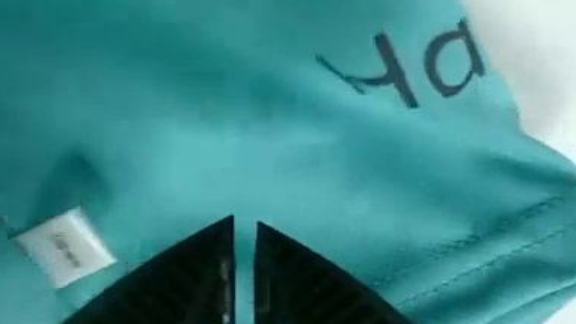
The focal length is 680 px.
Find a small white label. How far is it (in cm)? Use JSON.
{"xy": [64, 243], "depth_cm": 16.6}
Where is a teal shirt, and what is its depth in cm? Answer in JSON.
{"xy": [168, 8], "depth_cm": 15.5}
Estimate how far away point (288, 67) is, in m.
0.16
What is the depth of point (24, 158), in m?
0.16
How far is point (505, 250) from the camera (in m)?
0.18
